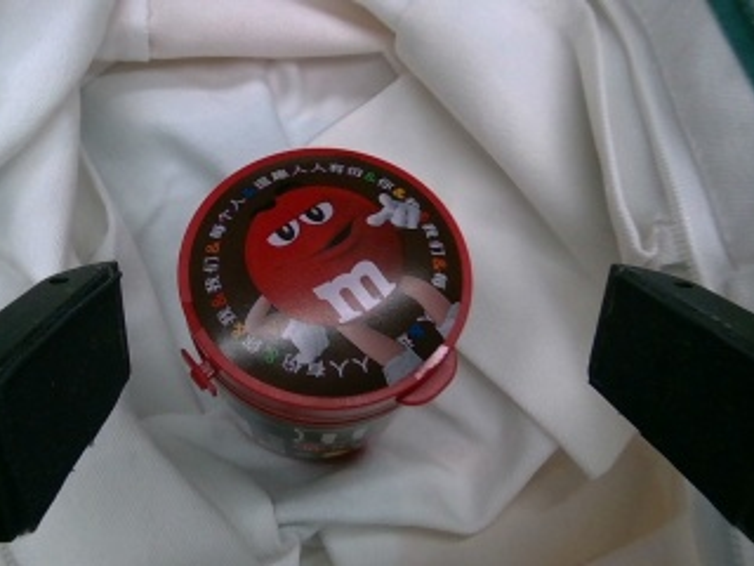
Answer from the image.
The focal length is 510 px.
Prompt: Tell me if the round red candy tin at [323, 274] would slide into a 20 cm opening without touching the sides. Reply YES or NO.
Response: YES

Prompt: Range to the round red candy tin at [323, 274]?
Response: 12.4 cm

